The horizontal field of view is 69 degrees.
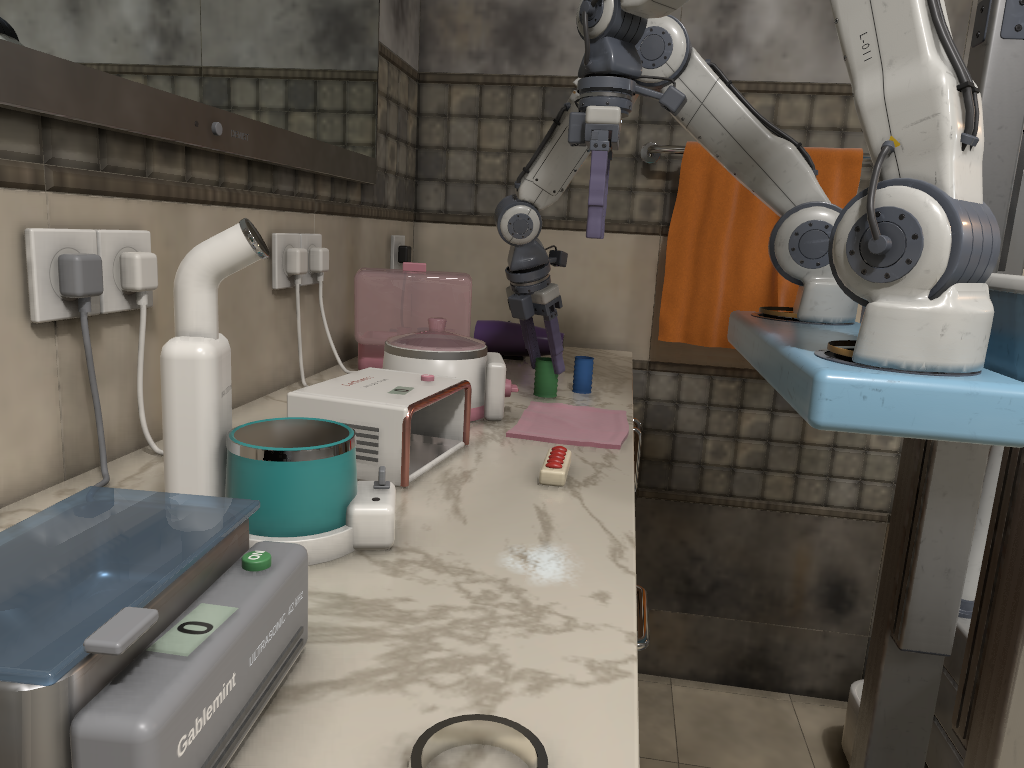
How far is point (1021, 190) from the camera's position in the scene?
85.9 cm

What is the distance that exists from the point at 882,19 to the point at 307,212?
35.32 inches

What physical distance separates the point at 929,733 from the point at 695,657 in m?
0.94

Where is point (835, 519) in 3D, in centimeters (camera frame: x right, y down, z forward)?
(78.8, 33.0, 182.9)

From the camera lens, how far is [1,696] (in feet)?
0.92

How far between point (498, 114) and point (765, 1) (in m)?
0.63

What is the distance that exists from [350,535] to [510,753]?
0.864 ft

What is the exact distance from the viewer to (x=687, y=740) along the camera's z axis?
1.73 meters

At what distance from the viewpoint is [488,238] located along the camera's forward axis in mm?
1831

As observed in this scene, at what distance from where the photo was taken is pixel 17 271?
0.66 metres

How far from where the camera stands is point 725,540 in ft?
6.17

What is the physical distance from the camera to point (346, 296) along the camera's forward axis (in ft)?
4.75

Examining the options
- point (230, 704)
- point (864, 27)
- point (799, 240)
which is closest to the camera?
point (230, 704)

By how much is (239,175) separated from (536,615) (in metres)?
0.77

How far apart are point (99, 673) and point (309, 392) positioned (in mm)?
497

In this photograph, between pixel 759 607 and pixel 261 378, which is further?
pixel 759 607

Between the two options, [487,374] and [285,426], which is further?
[487,374]

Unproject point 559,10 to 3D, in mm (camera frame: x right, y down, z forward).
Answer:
(108, -851, 1710)

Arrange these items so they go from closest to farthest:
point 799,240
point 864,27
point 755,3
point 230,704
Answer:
point 230,704 → point 864,27 → point 799,240 → point 755,3

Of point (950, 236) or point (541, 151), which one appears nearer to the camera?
point (950, 236)

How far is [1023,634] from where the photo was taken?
699mm

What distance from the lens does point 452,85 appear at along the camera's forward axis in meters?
1.78

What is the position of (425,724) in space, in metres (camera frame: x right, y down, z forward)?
(-0.047, 0.183, 0.404)
